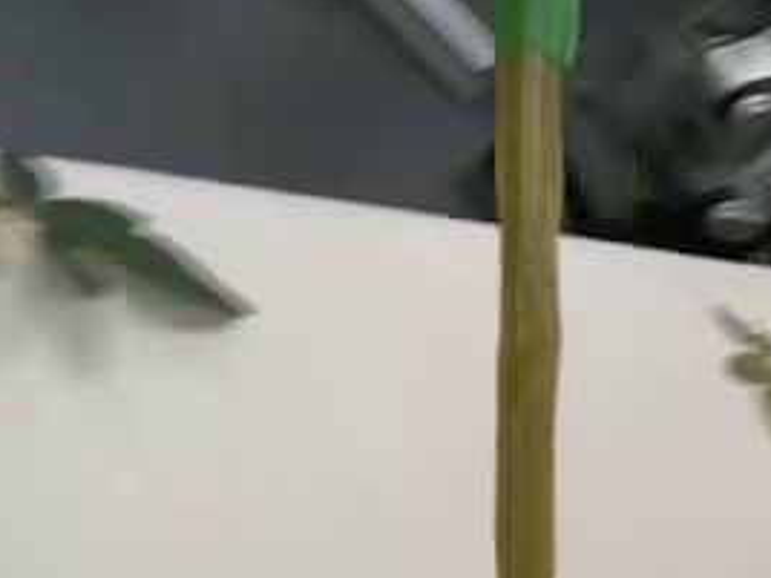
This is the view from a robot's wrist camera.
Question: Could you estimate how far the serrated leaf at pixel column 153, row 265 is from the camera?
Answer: 49.6 centimetres

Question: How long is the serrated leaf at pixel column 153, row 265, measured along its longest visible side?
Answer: 6.2 centimetres

